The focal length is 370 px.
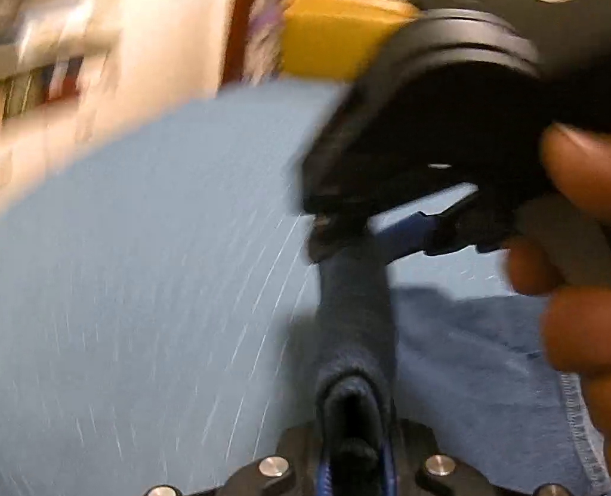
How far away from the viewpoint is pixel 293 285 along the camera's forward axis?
0.333m

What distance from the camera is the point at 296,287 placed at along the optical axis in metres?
0.330

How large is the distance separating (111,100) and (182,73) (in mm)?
664

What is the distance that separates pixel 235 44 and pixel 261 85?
1649 mm

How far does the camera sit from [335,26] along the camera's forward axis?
56.23 inches

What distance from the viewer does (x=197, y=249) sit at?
372mm

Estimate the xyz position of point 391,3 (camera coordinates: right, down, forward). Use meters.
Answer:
(0.323, -1.099, 1.326)

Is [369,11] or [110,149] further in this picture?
[369,11]

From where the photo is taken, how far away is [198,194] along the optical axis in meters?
0.475

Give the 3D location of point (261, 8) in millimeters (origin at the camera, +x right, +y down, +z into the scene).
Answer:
(-416, -1930, 2477)

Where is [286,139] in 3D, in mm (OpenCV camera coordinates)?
(-40, -211, 695)

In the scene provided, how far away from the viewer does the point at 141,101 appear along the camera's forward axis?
71.40 inches

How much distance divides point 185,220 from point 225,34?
2.569 metres

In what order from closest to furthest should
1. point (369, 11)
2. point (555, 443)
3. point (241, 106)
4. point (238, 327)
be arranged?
point (555, 443) < point (238, 327) < point (241, 106) < point (369, 11)

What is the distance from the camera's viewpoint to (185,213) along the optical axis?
0.433 m

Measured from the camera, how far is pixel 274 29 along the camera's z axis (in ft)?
8.303

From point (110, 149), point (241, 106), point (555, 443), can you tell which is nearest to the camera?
point (555, 443)

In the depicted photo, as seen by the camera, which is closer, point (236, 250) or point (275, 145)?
point (236, 250)

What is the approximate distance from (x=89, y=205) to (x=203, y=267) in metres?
0.232

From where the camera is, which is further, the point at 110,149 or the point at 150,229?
the point at 110,149

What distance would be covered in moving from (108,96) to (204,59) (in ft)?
3.167

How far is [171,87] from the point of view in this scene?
80.47 inches

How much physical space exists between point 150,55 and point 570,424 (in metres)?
2.266
